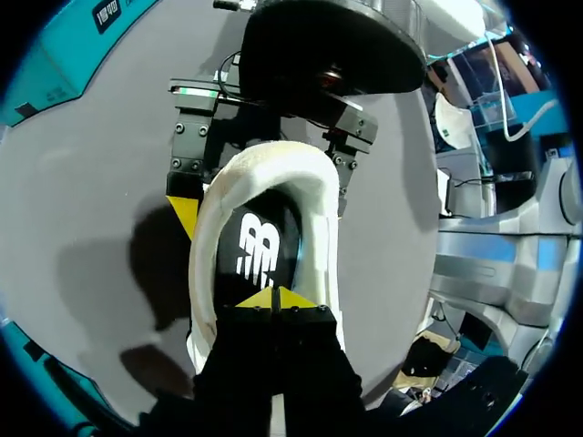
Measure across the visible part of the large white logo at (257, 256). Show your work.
Actual span ≈ 4.4 cm
Edge pixels: (254, 284), (261, 224)
Apparent span = √((261 − 254)² + (284 − 224)²) = 60 px
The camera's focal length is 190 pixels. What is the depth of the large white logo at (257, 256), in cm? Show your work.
Distance from the camera = focal length × actual span ÷ apparent span = 190 × 4.4 ÷ 60 = 13.9 cm
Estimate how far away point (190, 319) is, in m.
0.15
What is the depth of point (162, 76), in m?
0.14
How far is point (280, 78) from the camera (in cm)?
8.1
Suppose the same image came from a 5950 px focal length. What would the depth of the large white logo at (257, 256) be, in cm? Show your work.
Distance from the camera = focal length × actual span ÷ apparent span = 5950 × 4.4 ÷ 60 = 436.3 cm
